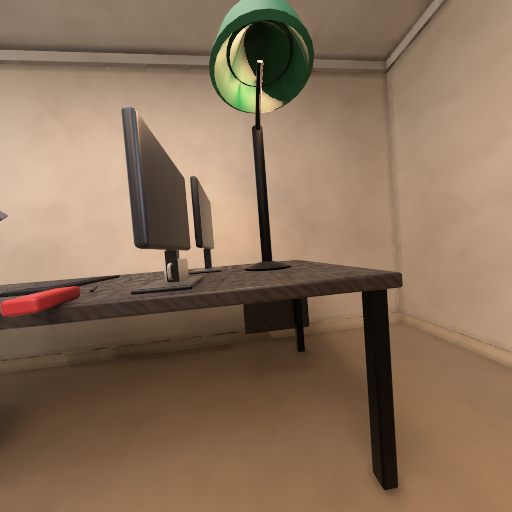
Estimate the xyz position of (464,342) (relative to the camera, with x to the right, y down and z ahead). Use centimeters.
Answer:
(158.5, 65.8, 139.1)

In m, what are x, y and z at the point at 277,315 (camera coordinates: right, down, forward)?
(0.180, 0.498, 1.530)

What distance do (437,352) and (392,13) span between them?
2.707 meters

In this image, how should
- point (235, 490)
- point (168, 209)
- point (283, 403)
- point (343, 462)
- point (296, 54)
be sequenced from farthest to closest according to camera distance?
1. point (283, 403)
2. point (296, 54)
3. point (343, 462)
4. point (235, 490)
5. point (168, 209)

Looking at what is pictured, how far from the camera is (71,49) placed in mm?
1563

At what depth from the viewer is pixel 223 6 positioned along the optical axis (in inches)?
53.77

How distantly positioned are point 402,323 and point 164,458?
220.5cm

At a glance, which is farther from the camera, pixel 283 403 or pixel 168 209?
pixel 283 403

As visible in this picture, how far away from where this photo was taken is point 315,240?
1.842 m

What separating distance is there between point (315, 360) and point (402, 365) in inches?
22.52

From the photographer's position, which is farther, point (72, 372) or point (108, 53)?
point (108, 53)

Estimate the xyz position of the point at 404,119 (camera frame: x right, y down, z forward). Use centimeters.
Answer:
(140.8, -129.4, 173.4)

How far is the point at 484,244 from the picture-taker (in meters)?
1.246

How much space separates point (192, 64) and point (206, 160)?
2.755ft

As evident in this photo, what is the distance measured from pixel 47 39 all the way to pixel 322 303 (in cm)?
327.8

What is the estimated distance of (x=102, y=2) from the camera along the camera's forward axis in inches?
51.00

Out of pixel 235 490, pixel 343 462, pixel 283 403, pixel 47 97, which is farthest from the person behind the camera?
pixel 47 97

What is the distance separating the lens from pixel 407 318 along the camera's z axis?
1855mm

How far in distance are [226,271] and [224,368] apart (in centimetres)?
83.6

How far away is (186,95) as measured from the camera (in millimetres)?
1687

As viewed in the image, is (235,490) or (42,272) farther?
(42,272)

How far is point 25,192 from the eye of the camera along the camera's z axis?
1567 millimetres

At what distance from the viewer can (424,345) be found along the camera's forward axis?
1470 mm
